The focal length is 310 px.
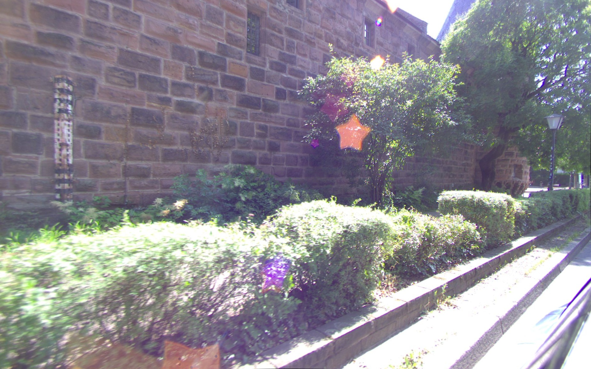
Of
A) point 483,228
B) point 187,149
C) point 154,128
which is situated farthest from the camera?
point 187,149

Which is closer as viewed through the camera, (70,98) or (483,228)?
(483,228)

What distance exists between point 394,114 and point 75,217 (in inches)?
328

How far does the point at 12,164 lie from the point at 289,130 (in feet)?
23.7

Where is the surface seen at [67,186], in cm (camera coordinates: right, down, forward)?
(-470, 10, 641)

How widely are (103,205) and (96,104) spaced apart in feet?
7.05

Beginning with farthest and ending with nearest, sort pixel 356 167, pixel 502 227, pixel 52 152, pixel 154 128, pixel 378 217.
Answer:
pixel 356 167, pixel 378 217, pixel 154 128, pixel 52 152, pixel 502 227

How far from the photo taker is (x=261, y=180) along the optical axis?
883 centimetres

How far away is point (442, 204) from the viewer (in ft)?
18.8

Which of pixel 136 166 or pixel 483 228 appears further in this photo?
pixel 136 166

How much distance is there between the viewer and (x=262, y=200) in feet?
27.8

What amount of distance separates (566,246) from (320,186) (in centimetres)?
612

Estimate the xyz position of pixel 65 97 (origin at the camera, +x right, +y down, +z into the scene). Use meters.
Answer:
(-4.70, -1.67, 6.35)

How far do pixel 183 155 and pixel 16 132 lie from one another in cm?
329

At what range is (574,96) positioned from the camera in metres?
11.6

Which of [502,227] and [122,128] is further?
[122,128]

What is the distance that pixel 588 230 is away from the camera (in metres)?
8.52

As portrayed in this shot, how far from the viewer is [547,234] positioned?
267 inches

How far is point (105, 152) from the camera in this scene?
694 centimetres

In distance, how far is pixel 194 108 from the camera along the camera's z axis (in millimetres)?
8223

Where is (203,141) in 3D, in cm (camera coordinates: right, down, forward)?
(-246, -105, 849)

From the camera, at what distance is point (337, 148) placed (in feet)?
34.7

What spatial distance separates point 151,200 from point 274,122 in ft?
14.8
